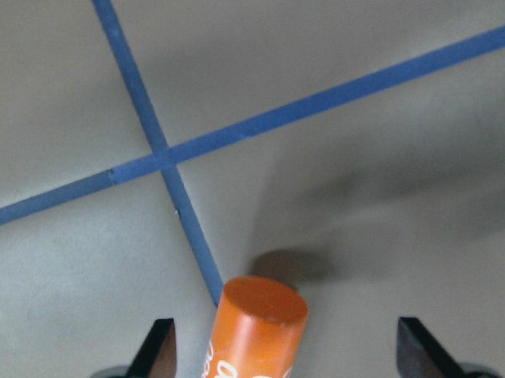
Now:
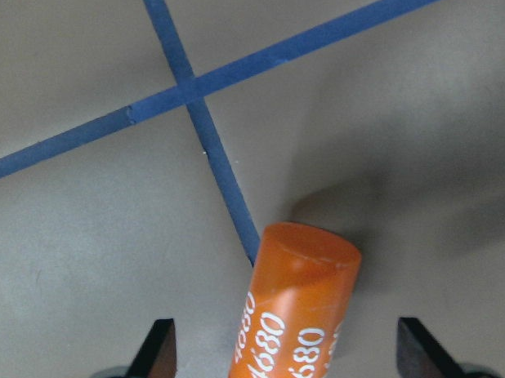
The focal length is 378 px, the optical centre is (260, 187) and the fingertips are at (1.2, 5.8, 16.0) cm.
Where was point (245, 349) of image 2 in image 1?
out of view
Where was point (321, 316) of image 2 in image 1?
[269, 366]
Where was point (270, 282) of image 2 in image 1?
[226, 336]
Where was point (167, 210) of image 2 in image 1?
[143, 260]
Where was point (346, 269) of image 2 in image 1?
[293, 327]
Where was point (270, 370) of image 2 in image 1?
out of view
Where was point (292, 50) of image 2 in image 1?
[253, 128]
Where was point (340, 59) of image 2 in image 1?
[294, 137]
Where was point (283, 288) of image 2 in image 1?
[236, 342]
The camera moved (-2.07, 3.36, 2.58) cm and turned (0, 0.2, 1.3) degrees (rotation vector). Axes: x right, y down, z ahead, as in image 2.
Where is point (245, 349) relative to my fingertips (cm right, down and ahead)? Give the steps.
Same point in image 1: out of view, so can't triangulate
Estimated depth: about 17.4 cm
Right of the camera = (x - centre x) * depth / focal length = (245 - 260) * 17.4 / 378 = -0.7 cm
Down from the camera = (y - centre y) * depth / focal length = (349 - 187) * 17.4 / 378 = 7.5 cm
From the fingertips = (right, down, depth) - fingertips = (-0.7, 7.5, 17.4) - (1.2, 5.8, 16.0) = (-1.9, 1.7, 1.4) cm
Between the fingers? maybe
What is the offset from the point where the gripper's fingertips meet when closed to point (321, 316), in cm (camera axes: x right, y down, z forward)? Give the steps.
Same point in image 1: (269, 366)
Lens distortion: small
With the camera's turn undone = (269, 366) rotated by (0, -0.2, -1.3) degrees = (272, 366)
Parallax in y = 366 - 316 = 50 px
Pixels from centre = 366 - 187 = 179 px
Depth = (focal length * move down - pixels from centre * move ahead) / parallax = (378 * 3.36 - 179 * 2.58) / 50 = (1270.08 - 461.82) / 50 = 808.26 / 50 = 16.2 cm
Right of the camera = (x - centre x) * depth / focal length = (321 - 260) * 16.2 / 378 = 2.6 cm
Down from the camera = (y - centre y) * depth / focal length = (316 - 187) * 16.2 / 378 = 5.5 cm
From the fingertips = (right, down, depth) - fingertips = (2.6, 5.5, 16.2) - (1.2, 5.8, 16.0) = (1.4, -0.3, 0.2) cm
Between the fingers? yes
